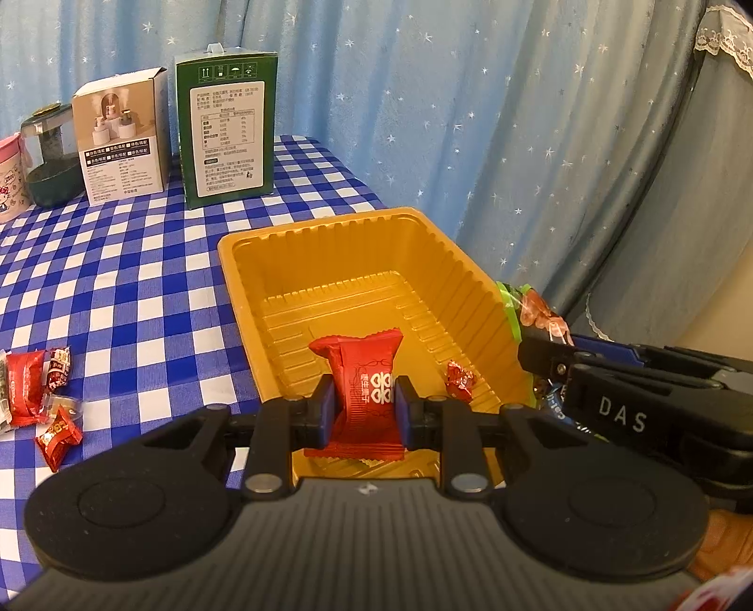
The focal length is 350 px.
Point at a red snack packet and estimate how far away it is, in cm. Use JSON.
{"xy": [364, 431], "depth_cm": 13.9}
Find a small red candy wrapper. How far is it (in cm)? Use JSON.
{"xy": [461, 380], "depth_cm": 27.6}
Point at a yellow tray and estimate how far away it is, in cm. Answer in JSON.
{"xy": [362, 274], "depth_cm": 37.8}
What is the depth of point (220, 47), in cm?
37.7
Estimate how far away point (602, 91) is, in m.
0.665
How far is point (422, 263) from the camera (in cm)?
36.5
